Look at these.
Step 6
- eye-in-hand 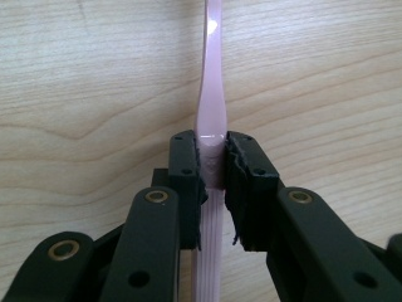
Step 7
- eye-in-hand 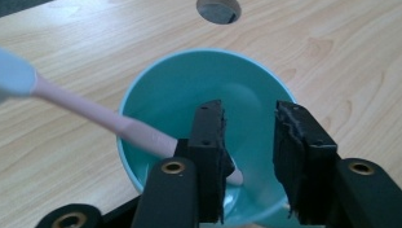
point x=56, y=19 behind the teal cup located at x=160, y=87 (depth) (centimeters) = 12.2
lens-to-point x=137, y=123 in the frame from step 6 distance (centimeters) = 11.7
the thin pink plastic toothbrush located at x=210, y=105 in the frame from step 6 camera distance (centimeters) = 9.5
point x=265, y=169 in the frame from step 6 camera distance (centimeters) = 8.1
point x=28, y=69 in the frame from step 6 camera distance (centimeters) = 10.4
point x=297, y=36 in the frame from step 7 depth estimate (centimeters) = 30.2
